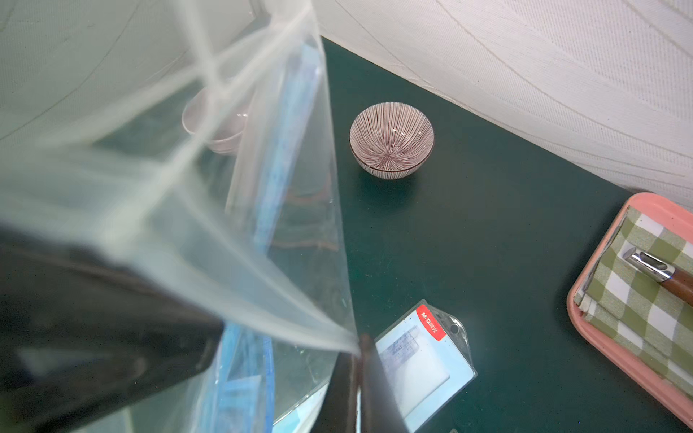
> Suppose the photo fades out column by column, beginning on the right. Is the pink tray at (633, 366) gone before the middle of the picture?
Yes
> If a pan meant to centre the pink tray at (633, 366) went the wrong way, which edge of the view would the pink tray at (633, 366) drift toward, left or right?
Right
